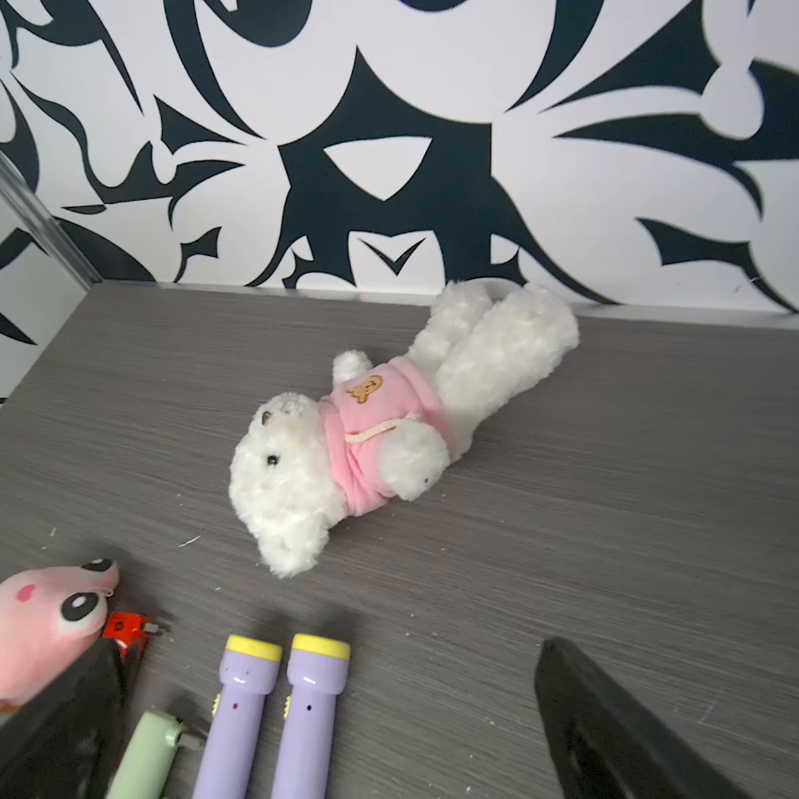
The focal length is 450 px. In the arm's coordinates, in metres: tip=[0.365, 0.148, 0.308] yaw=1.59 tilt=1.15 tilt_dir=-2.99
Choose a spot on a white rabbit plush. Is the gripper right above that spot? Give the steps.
White rabbit plush: pixel (339, 453)
Where the gripper would land: (459, 743)
Offset right in the picture ≈ -0.060 m
Offset up in the picture ≈ 0.172 m
Picture right, in the arm's axes = (cos(yaw), sin(yaw)) = (cos(1.59), sin(1.59)) = (-0.019, 1.000)
Picture up, in the arm's axes = (-sin(yaw), cos(yaw)) = (-1.000, -0.019)
Move = offset right × picture right + offset up × picture up = -0.060 × (-0.019, 1.000) + 0.172 × (-1.000, -0.019) = (-0.171, -0.063) m
Goal = tip + move = (0.365, 0.148) + (-0.171, -0.063) = (0.194, 0.085) m
Length of the move = √((-0.171)² + (-0.063)²) = 0.182 m
Lined up (within 0.02 m)? 0.182 ≥ 0.02, so no
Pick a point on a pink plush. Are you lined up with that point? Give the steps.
Pink plush: pixel (42, 617)
Where the gripper would land: (459, 743)
Offset right in the picture ≈ -0.323 m
Offset up in the picture ≈ 0.078 m
Picture right, in the arm's axes = (cos(yaw), sin(yaw)) = (cos(1.59), sin(1.59)) = (-0.019, 1.000)
Picture up, in the arm's axes = (-sin(yaw), cos(yaw)) = (-1.000, -0.019)
Move = offset right × picture right + offset up × picture up = -0.323 × (-0.019, 1.000) + 0.078 × (-1.000, -0.019) = (-0.072, -0.324) m
Goal = tip + move = (0.365, 0.148) + (-0.072, -0.324) = (0.293, -0.176) m
Length of the move = √((-0.072)² + (-0.324)²) = 0.332 m
Lined up (within 0.02 m)? 0.332 ≥ 0.02, so no
